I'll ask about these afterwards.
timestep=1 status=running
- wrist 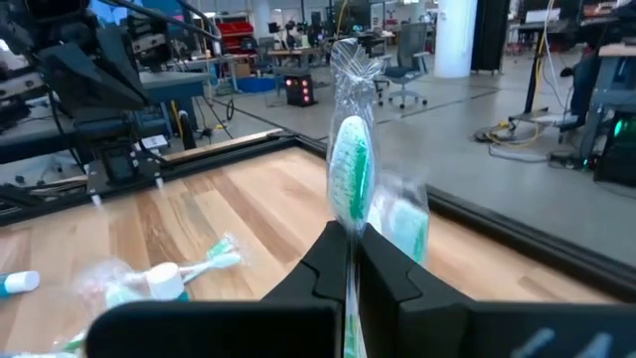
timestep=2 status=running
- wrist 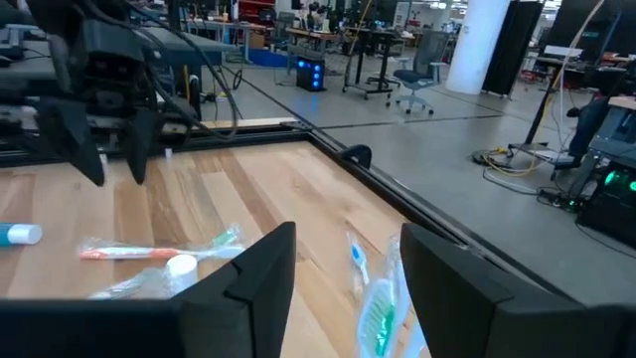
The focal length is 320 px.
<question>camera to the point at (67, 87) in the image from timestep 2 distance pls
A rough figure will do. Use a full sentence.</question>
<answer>The distance from the camera to the point at (67, 87) in the image from timestep 2 comes out to 0.3 m.</answer>
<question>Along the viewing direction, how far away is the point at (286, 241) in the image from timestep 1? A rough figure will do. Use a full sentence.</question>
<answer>The estimated depth of the point at (286, 241) in the image from timestep 1 from the camera is 0.4 m.</answer>
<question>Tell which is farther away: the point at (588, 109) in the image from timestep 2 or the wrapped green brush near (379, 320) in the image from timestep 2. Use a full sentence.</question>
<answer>As for the point at (588, 109) in the image from timestep 2 and the wrapped green brush near (379, 320) in the image from timestep 2, the farther away is the point at (588, 109) in the image from timestep 2.</answer>
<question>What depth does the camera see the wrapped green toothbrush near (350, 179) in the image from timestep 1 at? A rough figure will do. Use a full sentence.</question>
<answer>The distance between the lens and the wrapped green toothbrush near (350, 179) in the image from timestep 1 is 0.1 m.</answer>
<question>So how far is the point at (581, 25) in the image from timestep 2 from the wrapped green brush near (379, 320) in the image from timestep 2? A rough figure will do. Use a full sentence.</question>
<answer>The wrapped green brush near (379, 320) in the image from timestep 2 lies at a distance from the point at (581, 25) in the image from timestep 2 of about 3.6 m.</answer>
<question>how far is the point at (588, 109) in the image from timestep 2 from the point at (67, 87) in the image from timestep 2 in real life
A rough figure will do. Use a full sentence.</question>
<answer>The Euclidean distance from the point at (67, 87) in the image from timestep 2 to the point at (588, 109) in the image from timestep 2 measures 3.8 m.</answer>
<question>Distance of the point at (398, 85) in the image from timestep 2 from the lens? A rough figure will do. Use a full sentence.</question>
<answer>The z-distance from the camera to the point at (398, 85) in the image from timestep 2 is 5.5 m.</answer>
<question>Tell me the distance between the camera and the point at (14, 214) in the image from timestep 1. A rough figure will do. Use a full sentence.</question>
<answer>The distance between the lens and the point at (14, 214) in the image from timestep 1 is 0.5 m.</answer>
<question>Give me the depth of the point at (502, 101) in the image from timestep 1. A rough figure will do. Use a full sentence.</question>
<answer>The point at (502, 101) in the image from timestep 1 has a depth from the camera of 4.3 m.</answer>
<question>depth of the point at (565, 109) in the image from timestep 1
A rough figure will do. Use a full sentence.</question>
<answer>Seen from the camera, the point at (565, 109) in the image from timestep 1 lies at a depth of 3.2 m.</answer>
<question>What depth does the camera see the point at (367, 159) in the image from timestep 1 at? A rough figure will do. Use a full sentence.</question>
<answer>The range from the camera to the point at (367, 159) in the image from timestep 1 is 0.1 m.</answer>
